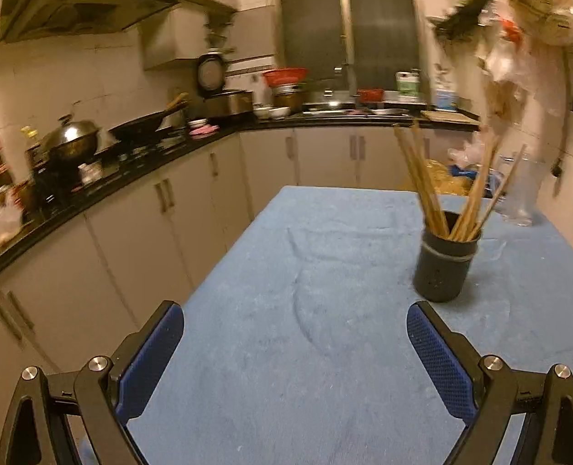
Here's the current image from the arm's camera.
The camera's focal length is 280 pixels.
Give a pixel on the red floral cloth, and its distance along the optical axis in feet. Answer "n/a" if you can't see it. n/a
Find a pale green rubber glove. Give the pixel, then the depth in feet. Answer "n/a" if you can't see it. n/a
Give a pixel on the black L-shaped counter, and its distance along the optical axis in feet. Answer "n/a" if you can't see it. (112, 187), 2.7 feet
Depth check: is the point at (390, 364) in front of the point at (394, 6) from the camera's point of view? yes
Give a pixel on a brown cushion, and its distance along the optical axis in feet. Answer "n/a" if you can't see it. n/a
